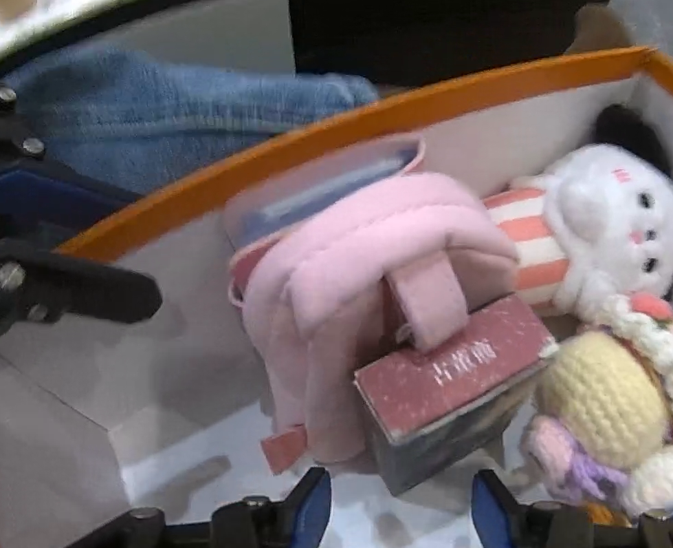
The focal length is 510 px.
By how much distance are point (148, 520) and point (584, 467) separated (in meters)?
0.136

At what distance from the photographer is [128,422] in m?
0.218

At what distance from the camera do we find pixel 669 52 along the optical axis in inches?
40.02

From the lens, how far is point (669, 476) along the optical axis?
0.141m

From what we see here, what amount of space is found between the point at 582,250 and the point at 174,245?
0.148 metres

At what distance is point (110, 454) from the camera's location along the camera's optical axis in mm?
210

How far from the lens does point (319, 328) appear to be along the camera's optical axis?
125 millimetres

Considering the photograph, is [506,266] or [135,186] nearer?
[506,266]

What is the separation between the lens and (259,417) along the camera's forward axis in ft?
0.722

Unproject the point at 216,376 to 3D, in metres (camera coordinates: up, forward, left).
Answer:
(-0.044, 0.224, 0.054)

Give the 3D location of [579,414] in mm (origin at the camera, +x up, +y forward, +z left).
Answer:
(-44, 152, -80)

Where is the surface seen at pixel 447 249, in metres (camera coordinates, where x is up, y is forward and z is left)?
(0.006, 0.128, -0.027)

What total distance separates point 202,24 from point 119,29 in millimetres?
93

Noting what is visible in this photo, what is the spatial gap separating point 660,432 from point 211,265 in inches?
6.46

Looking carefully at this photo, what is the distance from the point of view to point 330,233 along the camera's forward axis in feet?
0.414

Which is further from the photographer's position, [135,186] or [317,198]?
[135,186]

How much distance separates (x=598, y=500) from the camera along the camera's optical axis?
5.66 inches

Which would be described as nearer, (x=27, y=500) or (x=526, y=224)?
(x=27, y=500)

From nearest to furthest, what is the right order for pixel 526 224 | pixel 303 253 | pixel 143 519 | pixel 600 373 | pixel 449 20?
pixel 143 519 → pixel 303 253 → pixel 600 373 → pixel 526 224 → pixel 449 20

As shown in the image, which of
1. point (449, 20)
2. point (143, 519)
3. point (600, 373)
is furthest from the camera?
point (449, 20)

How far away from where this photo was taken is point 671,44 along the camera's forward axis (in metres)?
1.039

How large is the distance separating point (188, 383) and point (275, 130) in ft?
0.373

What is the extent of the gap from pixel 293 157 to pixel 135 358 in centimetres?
9.8
